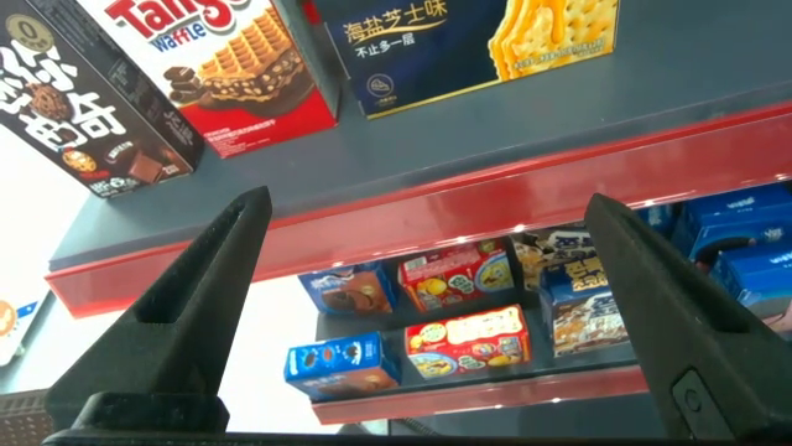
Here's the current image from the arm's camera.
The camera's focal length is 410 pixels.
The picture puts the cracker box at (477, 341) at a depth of 48.1 centimeters.
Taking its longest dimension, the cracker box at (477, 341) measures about 14.4 centimeters.
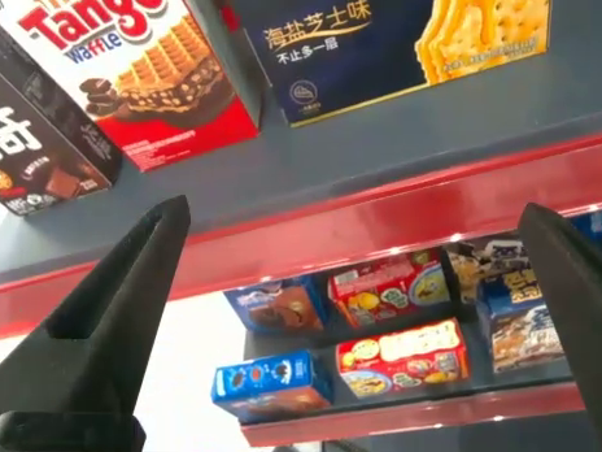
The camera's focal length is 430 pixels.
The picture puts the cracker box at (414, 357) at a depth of 47.8 centimeters.
